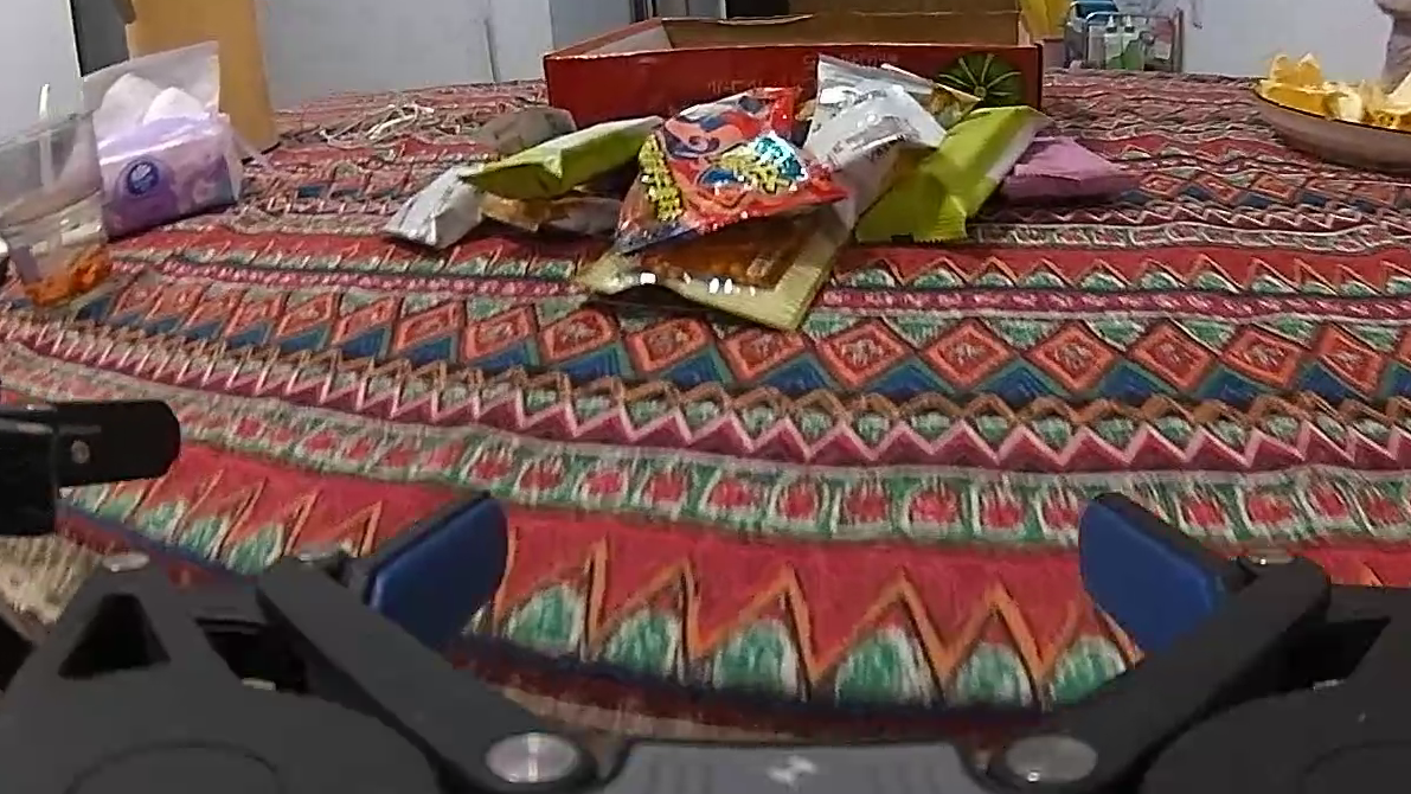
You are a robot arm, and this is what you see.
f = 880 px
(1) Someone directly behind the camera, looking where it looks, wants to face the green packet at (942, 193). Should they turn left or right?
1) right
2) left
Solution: 1
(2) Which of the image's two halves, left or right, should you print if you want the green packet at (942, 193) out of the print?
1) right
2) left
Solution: 2
